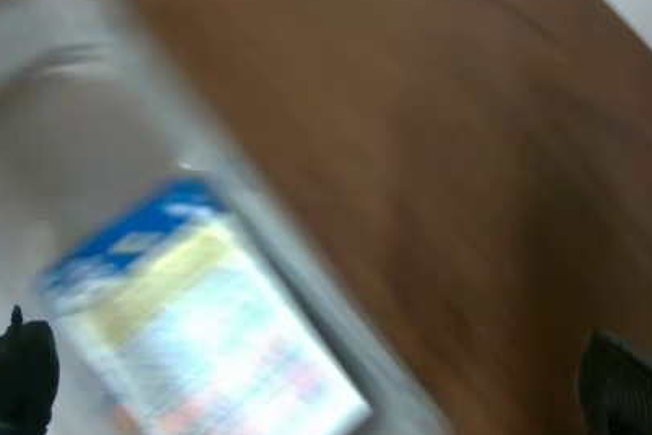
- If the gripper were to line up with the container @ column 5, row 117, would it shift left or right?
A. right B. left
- B. left
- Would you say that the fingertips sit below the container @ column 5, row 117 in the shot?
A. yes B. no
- A. yes
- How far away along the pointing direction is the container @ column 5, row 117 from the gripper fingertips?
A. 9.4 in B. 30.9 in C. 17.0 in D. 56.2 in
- A. 9.4 in
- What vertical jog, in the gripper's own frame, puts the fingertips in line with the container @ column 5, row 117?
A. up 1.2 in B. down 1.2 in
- B. down 1.2 in
